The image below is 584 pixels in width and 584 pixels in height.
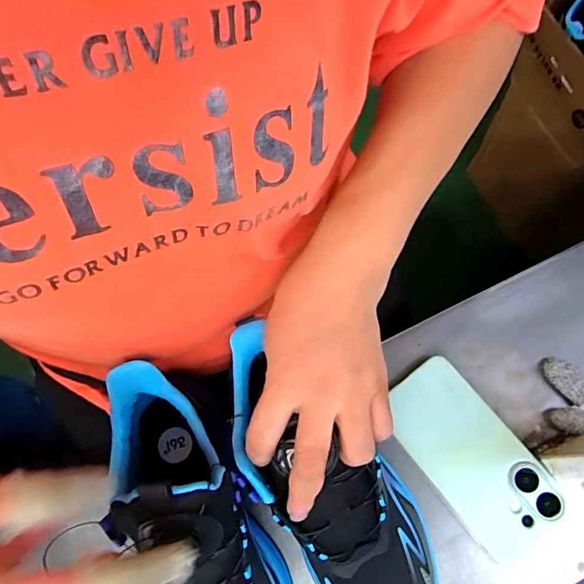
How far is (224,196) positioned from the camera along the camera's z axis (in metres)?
0.204

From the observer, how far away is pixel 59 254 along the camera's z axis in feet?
0.633

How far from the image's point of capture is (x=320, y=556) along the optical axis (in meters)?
0.281

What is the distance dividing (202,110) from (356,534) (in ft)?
0.842

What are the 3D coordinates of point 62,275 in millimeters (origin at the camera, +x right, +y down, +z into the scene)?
(-94, -6, 201)

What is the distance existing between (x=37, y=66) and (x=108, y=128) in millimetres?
26

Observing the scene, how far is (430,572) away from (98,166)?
31.4 centimetres

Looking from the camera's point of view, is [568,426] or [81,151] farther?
[568,426]

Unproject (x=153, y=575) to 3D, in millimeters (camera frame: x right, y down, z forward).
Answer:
(-63, 131, 204)

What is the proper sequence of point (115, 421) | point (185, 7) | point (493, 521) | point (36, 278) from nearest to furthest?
1. point (185, 7)
2. point (36, 278)
3. point (115, 421)
4. point (493, 521)

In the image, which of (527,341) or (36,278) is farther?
(527,341)

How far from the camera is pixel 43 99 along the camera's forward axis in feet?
0.490

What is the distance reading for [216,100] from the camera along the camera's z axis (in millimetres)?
176

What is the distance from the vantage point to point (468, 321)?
1.330 ft

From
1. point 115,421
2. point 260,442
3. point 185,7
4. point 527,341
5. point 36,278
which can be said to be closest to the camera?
point 185,7

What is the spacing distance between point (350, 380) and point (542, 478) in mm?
210

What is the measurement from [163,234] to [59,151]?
56 mm

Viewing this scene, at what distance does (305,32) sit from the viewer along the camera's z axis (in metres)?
0.184

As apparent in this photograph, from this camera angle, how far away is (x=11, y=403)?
891mm

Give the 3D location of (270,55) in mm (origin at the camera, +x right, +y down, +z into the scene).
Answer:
(-7, -83, 178)

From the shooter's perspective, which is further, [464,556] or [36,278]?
[464,556]

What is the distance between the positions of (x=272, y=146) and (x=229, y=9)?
5.3 cm

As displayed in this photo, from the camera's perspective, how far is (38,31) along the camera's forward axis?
5.43 inches
